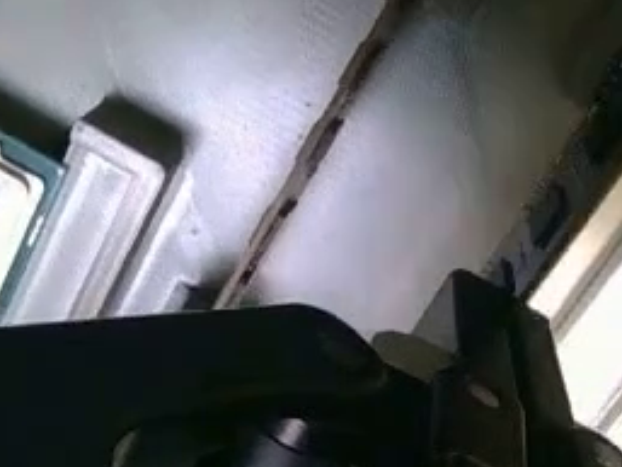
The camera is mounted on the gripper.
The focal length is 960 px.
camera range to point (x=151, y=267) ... 194 mm
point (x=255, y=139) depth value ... 184 mm
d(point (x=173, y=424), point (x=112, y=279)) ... 102 mm
